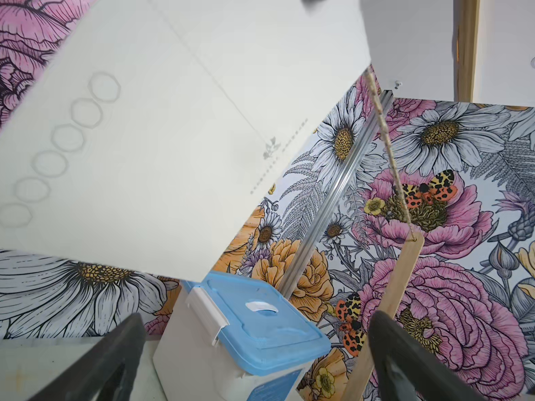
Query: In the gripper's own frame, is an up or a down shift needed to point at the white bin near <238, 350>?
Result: Down
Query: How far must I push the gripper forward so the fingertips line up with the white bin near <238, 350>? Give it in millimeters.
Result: ~133 mm
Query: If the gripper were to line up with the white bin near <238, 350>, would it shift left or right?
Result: Left
